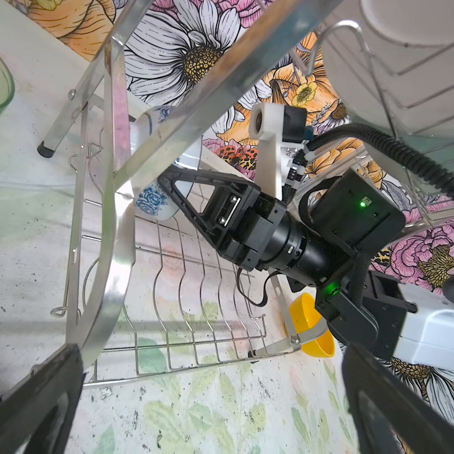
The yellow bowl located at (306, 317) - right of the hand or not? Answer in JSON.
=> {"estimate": true}
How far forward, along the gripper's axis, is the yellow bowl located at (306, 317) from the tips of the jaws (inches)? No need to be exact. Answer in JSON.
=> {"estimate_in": 11}
